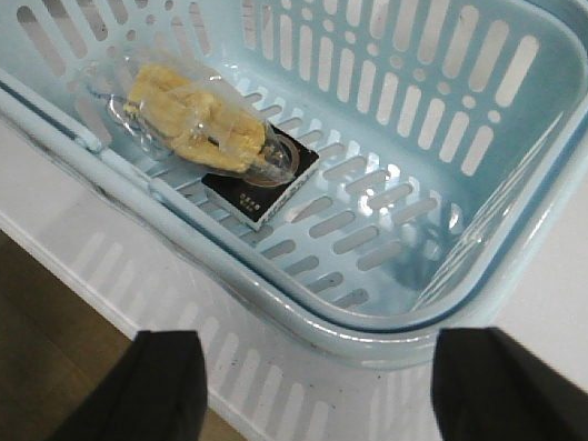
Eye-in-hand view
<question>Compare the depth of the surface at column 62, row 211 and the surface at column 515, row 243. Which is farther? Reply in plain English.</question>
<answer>The surface at column 62, row 211 is the more distant one.</answer>
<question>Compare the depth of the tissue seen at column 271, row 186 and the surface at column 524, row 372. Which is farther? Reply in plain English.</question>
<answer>The tissue seen at column 271, row 186 is the more distant one.</answer>
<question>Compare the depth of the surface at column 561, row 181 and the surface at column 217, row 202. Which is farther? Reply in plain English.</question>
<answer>The surface at column 217, row 202 is the more distant one.</answer>
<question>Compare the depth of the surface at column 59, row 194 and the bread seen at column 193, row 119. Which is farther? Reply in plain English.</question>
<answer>The surface at column 59, row 194 is the more distant one.</answer>
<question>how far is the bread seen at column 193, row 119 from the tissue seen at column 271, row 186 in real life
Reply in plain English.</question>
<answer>Somewhere around 0.074 meters.</answer>
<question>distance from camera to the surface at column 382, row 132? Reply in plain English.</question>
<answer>Roughly 0.435 meters from the viewpoint.</answer>
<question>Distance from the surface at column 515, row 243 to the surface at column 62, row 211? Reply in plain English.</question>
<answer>Best guess: 0.350 meters.</answer>
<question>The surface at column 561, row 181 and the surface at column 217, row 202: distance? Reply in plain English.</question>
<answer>roughly 0.260 meters</answer>
